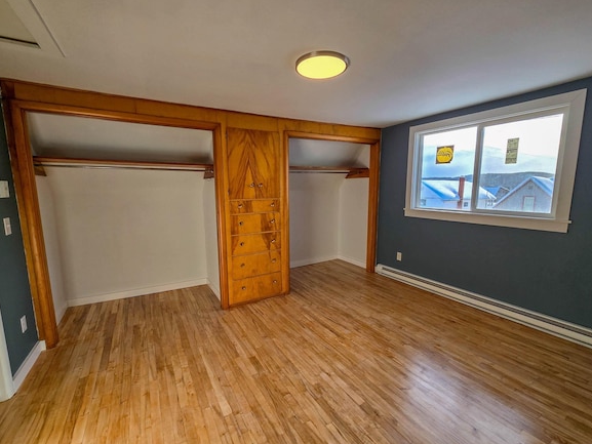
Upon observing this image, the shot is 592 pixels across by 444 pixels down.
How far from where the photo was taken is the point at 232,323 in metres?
2.62

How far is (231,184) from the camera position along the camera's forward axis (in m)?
2.82

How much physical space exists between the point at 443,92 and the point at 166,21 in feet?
7.29

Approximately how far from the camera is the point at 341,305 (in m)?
3.00

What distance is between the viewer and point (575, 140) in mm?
2187

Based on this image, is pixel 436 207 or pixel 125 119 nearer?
pixel 125 119

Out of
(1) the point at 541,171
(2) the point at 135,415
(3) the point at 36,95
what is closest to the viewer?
(2) the point at 135,415

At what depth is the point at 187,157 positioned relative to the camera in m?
3.20

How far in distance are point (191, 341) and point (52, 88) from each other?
234 cm

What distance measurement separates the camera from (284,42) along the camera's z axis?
1.49m

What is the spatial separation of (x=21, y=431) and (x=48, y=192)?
2139mm

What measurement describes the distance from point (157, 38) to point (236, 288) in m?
2.34

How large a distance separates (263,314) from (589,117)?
3338 millimetres

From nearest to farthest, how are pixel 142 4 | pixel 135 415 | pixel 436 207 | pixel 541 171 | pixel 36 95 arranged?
pixel 142 4, pixel 135 415, pixel 36 95, pixel 541 171, pixel 436 207

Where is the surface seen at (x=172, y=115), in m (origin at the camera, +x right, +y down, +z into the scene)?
(-1.16, -1.01, 2.49)

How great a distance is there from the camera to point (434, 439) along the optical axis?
1.40m

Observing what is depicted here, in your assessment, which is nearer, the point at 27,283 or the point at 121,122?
the point at 27,283

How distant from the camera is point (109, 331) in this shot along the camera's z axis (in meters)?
2.47

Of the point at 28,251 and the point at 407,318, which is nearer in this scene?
the point at 28,251

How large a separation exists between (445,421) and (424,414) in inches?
4.4

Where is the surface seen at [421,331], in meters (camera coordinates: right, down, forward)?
(1.16, 1.02, 2.44)

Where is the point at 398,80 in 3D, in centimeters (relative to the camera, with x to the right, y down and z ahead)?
(79, -109, 204)

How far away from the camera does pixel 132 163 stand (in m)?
2.71
